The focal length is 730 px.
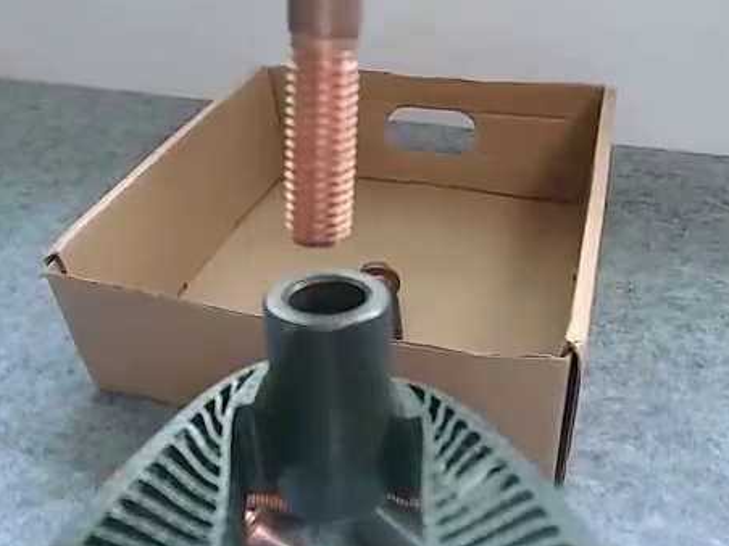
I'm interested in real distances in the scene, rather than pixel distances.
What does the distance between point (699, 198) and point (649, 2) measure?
0.106 meters

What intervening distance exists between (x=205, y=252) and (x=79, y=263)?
88 mm

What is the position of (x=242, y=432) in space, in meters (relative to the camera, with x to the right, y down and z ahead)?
(-0.018, 0.024, 0.111)

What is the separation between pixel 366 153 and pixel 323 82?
0.319 meters

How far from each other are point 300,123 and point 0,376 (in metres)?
0.293

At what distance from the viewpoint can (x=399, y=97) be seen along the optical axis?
0.373 metres

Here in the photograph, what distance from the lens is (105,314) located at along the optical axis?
25.6 cm

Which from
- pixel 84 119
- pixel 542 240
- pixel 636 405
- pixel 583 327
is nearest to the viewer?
pixel 583 327

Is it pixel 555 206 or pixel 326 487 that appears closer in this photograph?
pixel 326 487

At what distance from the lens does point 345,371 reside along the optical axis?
0.102 metres

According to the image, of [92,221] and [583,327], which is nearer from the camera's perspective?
[583,327]

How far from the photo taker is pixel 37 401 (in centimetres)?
31.7

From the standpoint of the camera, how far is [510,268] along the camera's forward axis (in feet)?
1.127

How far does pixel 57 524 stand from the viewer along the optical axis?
26.3 centimetres

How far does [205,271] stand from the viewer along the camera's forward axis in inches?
14.00

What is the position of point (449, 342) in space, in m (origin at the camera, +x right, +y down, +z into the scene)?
(0.035, 0.029, 0.306)

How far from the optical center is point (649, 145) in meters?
0.417

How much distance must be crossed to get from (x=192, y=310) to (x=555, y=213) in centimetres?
21.0

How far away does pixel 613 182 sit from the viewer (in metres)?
0.404

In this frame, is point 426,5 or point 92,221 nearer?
point 92,221

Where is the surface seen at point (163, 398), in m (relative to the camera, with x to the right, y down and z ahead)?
(-0.073, 0.046, 0.275)

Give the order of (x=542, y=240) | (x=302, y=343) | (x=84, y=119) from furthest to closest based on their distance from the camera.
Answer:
(x=84, y=119) → (x=542, y=240) → (x=302, y=343)

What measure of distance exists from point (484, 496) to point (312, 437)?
0.027 m
